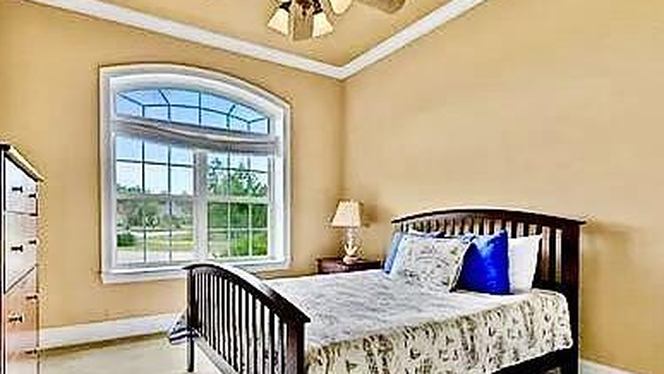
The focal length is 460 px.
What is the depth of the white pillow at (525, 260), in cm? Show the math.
Edges: (525, 236), (525, 292)
True size ~ 36.5 cm
Size in pixels = 292 - 236 = 56 px
Depth = focal length * true size / size in pixels = 460 * 36.5 / 56 = 299.8 cm
